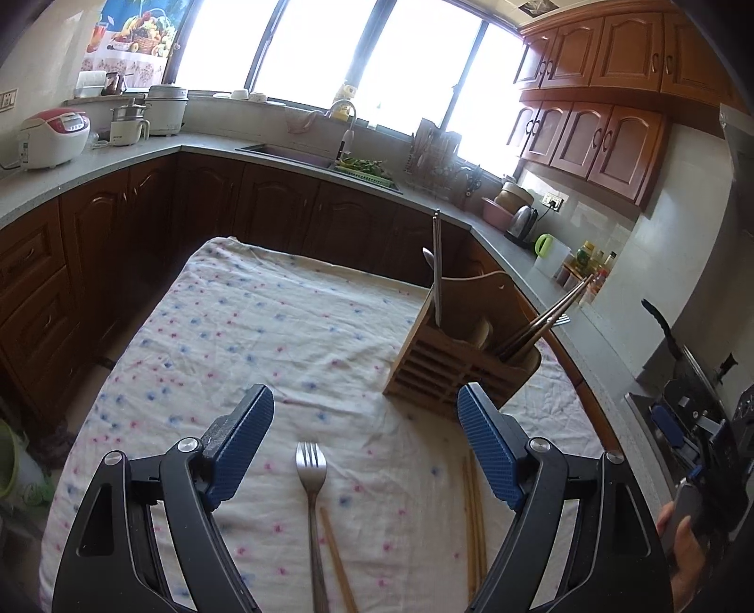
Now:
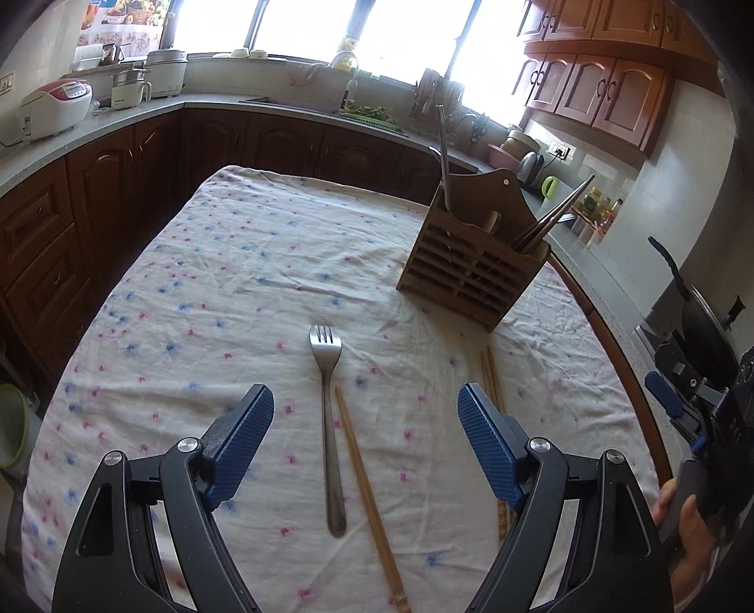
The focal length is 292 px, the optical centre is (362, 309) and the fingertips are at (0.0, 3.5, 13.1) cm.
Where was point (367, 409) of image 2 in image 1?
[350, 527]
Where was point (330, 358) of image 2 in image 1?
[316, 480]
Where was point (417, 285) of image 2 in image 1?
[404, 392]
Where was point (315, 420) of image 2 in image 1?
[302, 538]
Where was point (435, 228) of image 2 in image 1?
[424, 344]
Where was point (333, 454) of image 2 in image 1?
[318, 567]
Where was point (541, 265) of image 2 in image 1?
[529, 375]
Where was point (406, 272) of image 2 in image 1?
[393, 380]
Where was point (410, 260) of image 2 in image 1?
[398, 368]
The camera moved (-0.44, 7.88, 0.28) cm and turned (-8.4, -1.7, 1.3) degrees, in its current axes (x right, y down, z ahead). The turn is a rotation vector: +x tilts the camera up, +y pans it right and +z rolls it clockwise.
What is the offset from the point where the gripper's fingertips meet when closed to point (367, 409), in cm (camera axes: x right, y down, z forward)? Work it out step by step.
In image 1: (350, 527)
Lens distortion: too large to triangulate
Depth by eye ≈ 22.8 cm
Right of the camera ≈ 0.4 cm
Down from the camera ≈ 8.2 cm
From the fingertips = (right, down, depth) − fingertips = (0.4, 8.2, 22.8) − (0.0, 3.5, 13.1) = (0.4, 4.7, 9.7) cm
Between the fingers? no
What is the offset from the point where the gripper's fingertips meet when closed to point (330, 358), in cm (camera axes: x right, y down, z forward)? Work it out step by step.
In image 1: (316, 480)
Lens distortion: too large to triangulate
Depth by eye ≈ 24.1 cm
Right of the camera = (x − centre x) × depth / focal length = (330 − 362) × 24.1 / 292 = -2.6 cm
Down from the camera = (y − centre y) × depth / focal length = (358 − 309) × 24.1 / 292 = 4.0 cm
From the fingertips = (right, down, depth) − fingertips = (-2.6, 4.0, 24.1) − (0.0, 3.5, 13.1) = (-2.6, 0.5, 11.0) cm
Between the fingers? no
